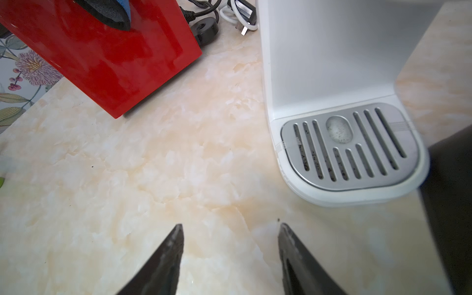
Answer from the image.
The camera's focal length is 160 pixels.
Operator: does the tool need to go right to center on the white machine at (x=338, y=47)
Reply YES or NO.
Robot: YES
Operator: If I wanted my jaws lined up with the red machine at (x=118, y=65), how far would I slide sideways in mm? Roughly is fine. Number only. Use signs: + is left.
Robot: +152
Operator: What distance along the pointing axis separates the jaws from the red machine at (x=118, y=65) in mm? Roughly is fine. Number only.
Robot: 177
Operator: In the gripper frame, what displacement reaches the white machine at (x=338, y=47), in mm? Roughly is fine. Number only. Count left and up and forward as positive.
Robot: [-84, +92, +84]
